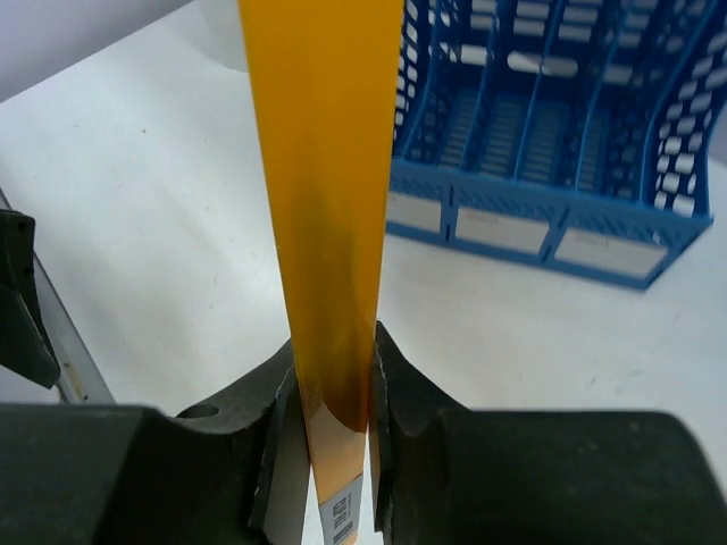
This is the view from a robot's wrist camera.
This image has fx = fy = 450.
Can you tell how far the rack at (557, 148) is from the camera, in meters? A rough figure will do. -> It's roughly 0.55 m from the lens.
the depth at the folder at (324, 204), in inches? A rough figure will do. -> Looks like 3 in.
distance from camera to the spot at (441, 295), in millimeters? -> Somewhere near 481 mm.
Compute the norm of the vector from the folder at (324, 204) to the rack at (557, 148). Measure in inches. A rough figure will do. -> Around 22 in, point to point.
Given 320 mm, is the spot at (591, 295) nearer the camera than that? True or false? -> false
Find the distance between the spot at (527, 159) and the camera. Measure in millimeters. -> 549 mm or so.
